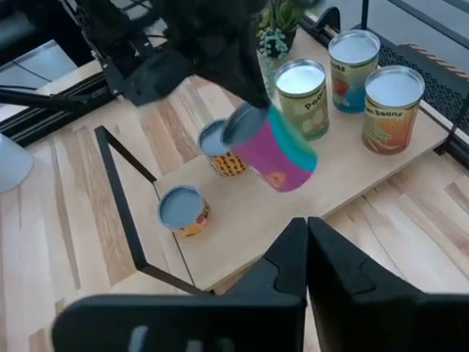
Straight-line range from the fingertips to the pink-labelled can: 19.4 cm.
